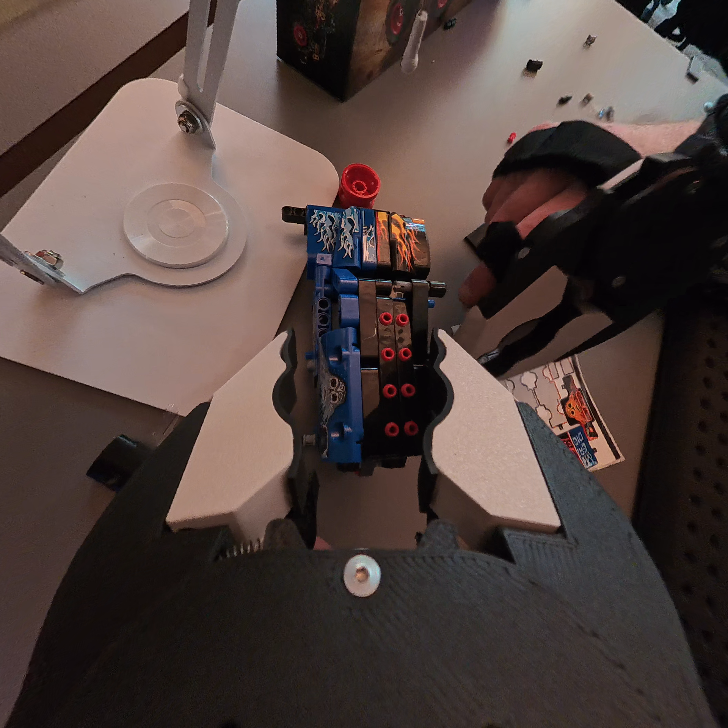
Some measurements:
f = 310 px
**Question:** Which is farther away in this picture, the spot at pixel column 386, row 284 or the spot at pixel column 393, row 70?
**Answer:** the spot at pixel column 393, row 70

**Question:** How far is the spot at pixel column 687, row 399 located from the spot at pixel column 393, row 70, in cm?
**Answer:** 40.6 centimeters

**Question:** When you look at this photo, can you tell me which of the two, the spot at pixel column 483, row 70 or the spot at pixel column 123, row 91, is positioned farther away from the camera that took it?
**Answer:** the spot at pixel column 483, row 70

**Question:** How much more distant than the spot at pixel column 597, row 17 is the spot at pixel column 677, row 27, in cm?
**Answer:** 90.3 centimeters

